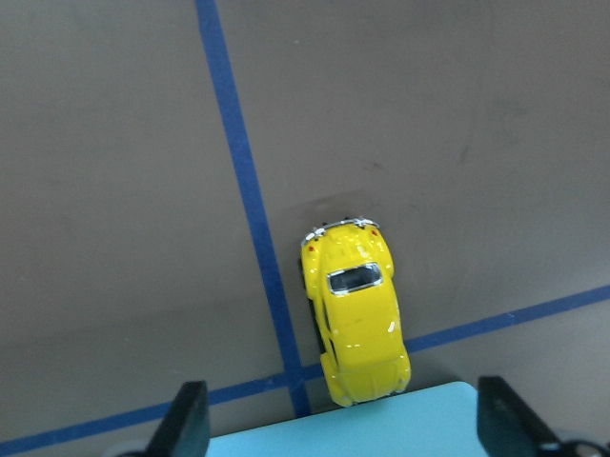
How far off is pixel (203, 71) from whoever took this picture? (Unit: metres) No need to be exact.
0.21
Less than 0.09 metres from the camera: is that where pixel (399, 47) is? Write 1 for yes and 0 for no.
0
